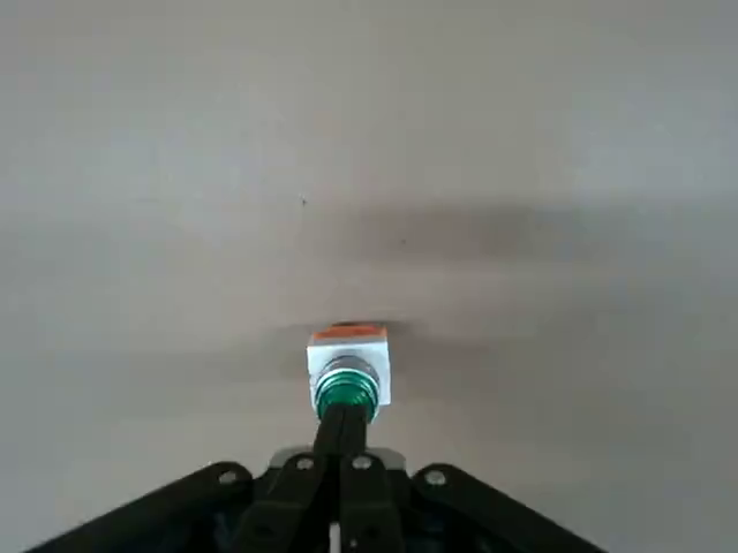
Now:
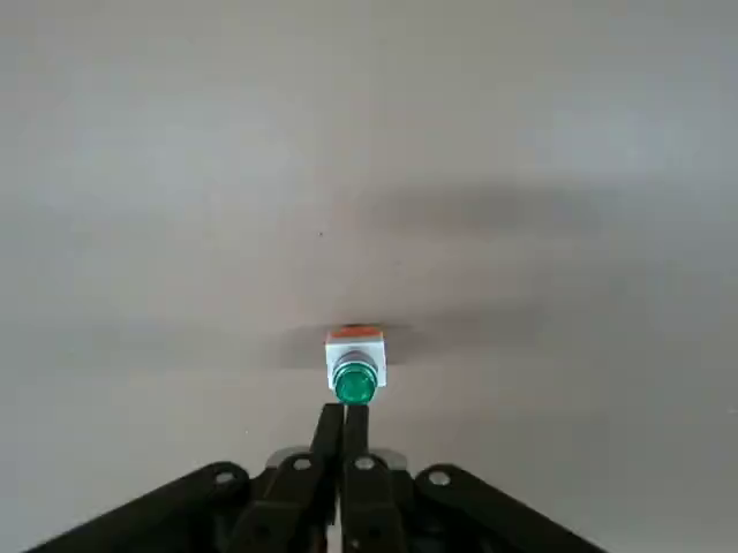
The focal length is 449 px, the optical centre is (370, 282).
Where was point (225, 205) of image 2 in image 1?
[176, 160]
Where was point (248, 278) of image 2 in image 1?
[207, 259]
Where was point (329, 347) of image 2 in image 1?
[312, 350]
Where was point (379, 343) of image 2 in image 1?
[380, 346]
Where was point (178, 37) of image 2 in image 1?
out of view
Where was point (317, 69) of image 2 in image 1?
out of view
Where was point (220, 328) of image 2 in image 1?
[171, 327]
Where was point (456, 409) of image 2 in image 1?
[482, 435]
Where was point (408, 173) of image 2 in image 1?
[420, 117]
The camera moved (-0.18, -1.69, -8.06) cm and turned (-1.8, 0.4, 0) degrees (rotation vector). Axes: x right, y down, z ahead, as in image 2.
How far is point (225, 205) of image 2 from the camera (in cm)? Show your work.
In image 1: (176, 160)
Lens distortion: small
With the camera's turn undone = (176, 160) rotated by (1.8, -0.4, 0) degrees = (170, 144)
Shift in y = 144 − 205 = -61 px
Pixels from centre = 144 − 282 = -138 px
Depth = (focal length × move down − pixels from centre × move ahead) / shift = (449 × (-1.69) − (-138) × (-8.06)) / (-61) = (-758.81 − 1112.28) / (-61) = -1871.09 / (-61) = 30.7 cm
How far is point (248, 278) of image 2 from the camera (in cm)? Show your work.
In image 1: (207, 259)
Lens distortion: small
With the camera's turn undone = (207, 259) rotated by (1.8, -0.4, 0) degrees = (203, 245)
Shift in x = 203 − 248 = -45 px
Pixels from centre = 203 − 370 = -167 px
Depth = (focal length × move right − pixels from centre × move ahead) / shift = (449 × (-0.18) − (-167) × (-8.06)) / (-45) = (-80.82 − 1346.02) / (-45) = -1426.84 / (-45) = 31.7 cm
